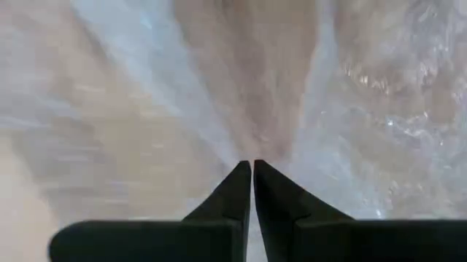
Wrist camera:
- Under 3 cm from my fingertips to the bubble wrap at (255,138)? (Y/N)
= N
